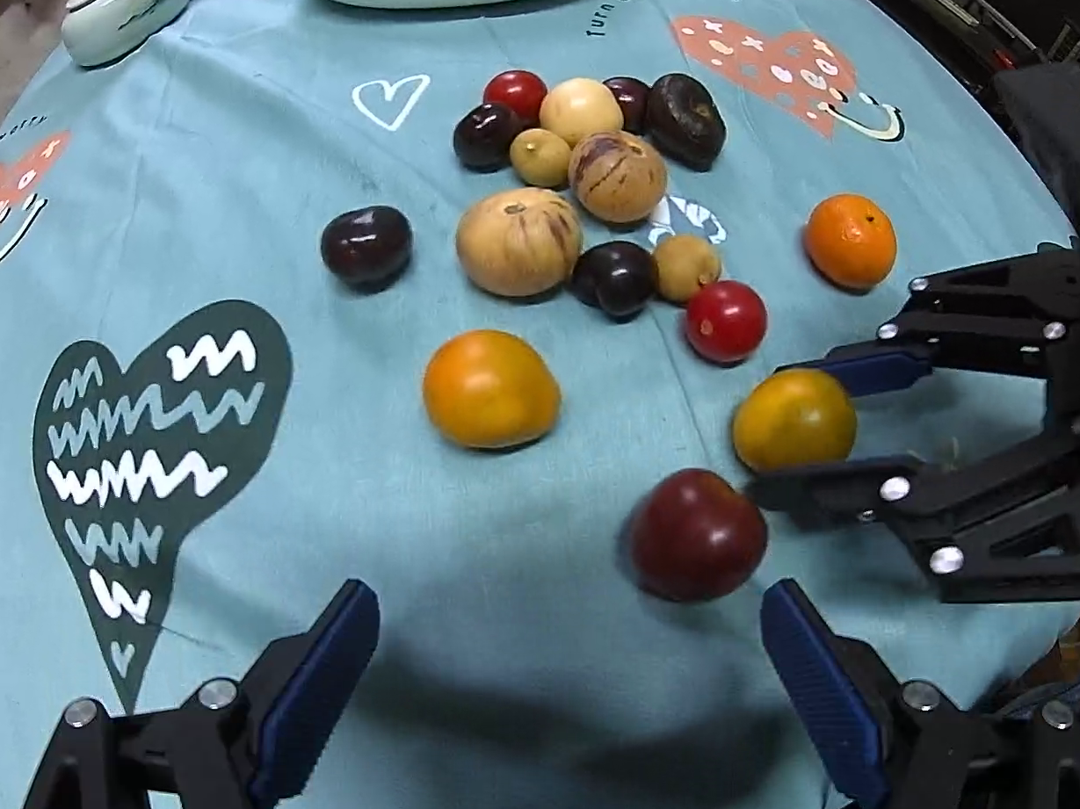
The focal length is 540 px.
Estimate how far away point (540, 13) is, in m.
0.28
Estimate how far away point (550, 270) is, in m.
0.18
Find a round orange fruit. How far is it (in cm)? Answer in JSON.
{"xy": [848, 238], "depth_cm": 19.8}
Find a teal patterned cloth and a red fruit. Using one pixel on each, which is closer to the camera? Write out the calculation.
Teal patterned cloth: pixel (155, 437), depth ≈ 15.7 cm
Red fruit: pixel (726, 317), depth ≈ 17.9 cm
Depths: 15.7 < 17.9
Answer: teal patterned cloth
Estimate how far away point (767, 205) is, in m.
0.23
